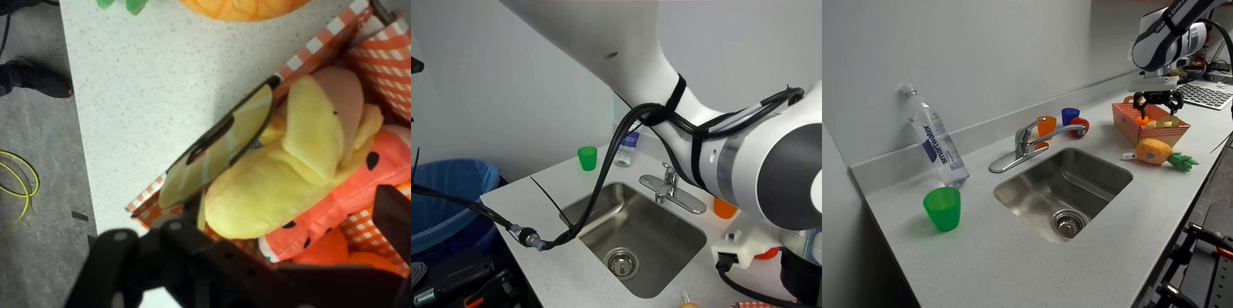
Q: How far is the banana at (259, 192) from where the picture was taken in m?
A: Roughly 0.170 m
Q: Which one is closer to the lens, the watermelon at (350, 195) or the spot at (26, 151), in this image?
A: The watermelon at (350, 195)
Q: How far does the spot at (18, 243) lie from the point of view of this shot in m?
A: Roughly 2.070 m
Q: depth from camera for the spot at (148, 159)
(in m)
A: Roughly 0.308 m
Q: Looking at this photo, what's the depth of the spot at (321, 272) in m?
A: Roughly 0.092 m
